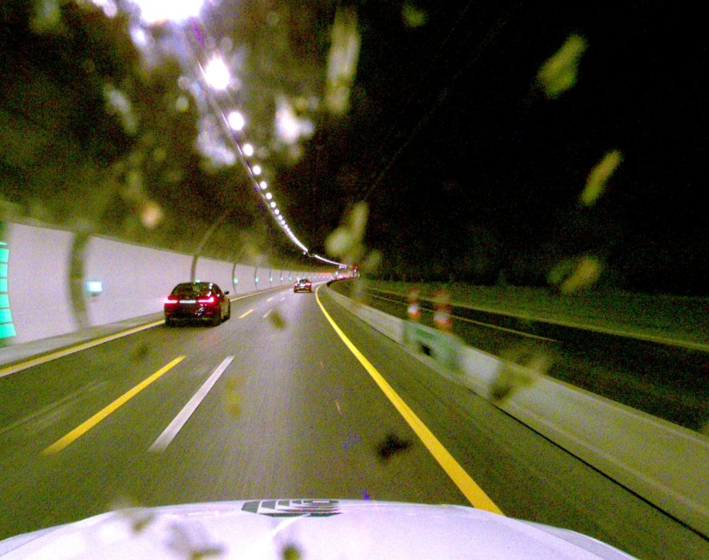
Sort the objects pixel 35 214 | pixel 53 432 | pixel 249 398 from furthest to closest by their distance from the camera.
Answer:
1. pixel 35 214
2. pixel 249 398
3. pixel 53 432

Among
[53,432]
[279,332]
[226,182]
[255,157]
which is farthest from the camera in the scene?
[226,182]

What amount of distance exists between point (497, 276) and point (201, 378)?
23.5 meters

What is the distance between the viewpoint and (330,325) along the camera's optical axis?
62.9 feet

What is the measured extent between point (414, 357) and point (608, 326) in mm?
7947

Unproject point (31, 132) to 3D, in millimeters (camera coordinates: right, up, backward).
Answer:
(-7068, 3186, -12153)

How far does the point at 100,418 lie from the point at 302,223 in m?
64.6

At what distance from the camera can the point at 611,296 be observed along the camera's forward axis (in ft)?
64.2

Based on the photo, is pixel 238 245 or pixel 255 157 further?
pixel 238 245

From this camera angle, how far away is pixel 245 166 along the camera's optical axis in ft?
94.9

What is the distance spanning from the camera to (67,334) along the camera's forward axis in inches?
646

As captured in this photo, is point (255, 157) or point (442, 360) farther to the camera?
point (255, 157)

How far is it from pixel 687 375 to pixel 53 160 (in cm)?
1369

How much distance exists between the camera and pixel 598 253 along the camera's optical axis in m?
20.4

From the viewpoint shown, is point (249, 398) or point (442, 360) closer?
point (249, 398)

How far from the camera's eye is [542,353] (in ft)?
39.4

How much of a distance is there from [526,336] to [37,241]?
12837 mm

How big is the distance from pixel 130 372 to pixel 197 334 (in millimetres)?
6652

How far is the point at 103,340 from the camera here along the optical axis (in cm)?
1453

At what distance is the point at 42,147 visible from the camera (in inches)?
509

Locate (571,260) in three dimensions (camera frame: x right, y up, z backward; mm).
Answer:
(7563, 722, -22419)

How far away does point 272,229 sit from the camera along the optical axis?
63.2 metres

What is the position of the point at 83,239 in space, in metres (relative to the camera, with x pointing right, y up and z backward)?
(-8.73, 1.29, -18.05)
